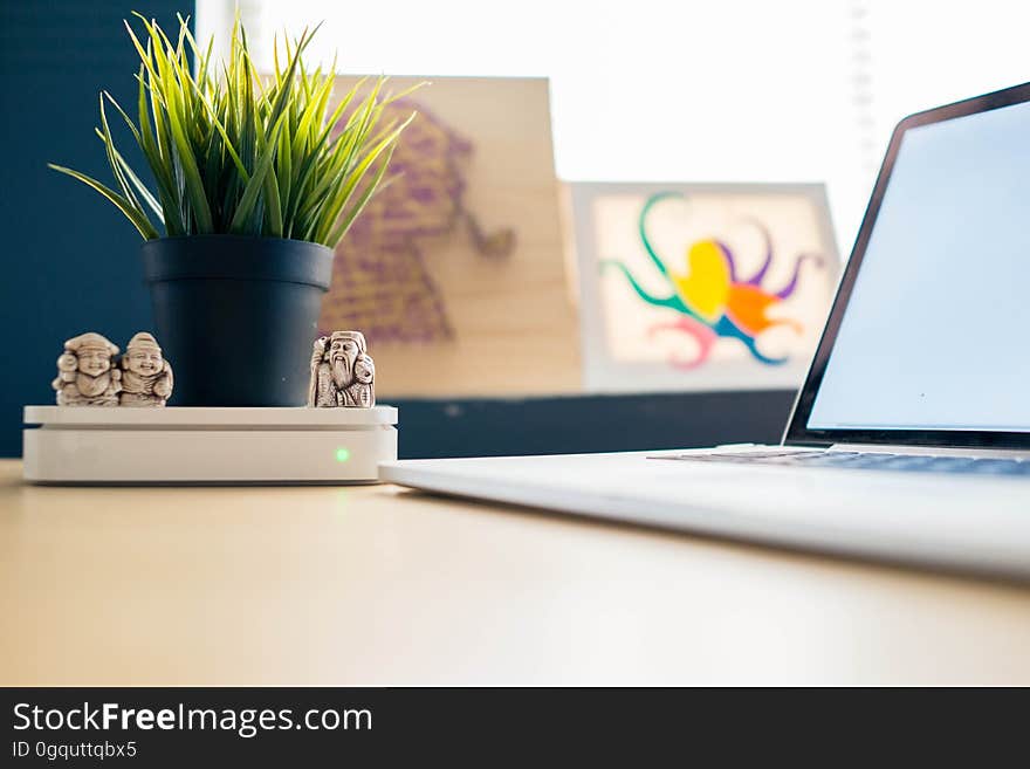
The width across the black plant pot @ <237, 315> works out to 9.2 cm.
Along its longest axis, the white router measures 16.2 cm.
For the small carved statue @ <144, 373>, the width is 2.3 cm.
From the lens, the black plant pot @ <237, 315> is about 66.6 cm away.
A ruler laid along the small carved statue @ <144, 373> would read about 3.4 cm.
